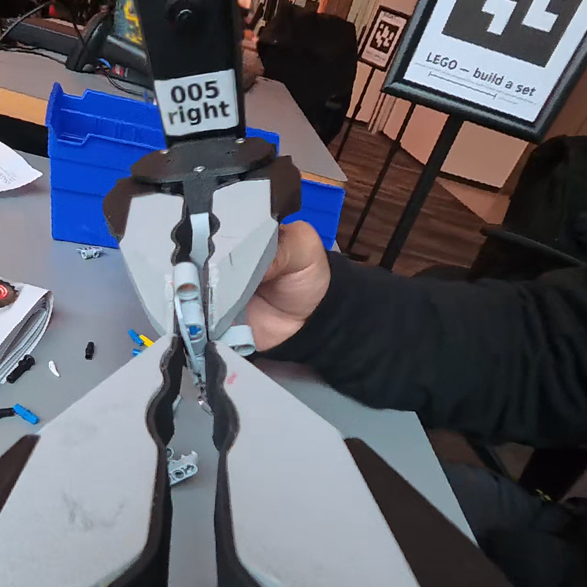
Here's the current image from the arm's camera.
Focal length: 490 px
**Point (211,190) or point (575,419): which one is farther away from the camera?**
Point (575,419)

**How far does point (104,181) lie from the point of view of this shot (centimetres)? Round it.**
44 centimetres

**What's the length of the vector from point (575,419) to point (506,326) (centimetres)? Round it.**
9 centimetres

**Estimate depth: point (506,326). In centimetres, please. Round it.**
42 centimetres

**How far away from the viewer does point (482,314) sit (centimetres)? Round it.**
41 centimetres

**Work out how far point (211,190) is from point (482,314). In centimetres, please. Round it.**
25 centimetres

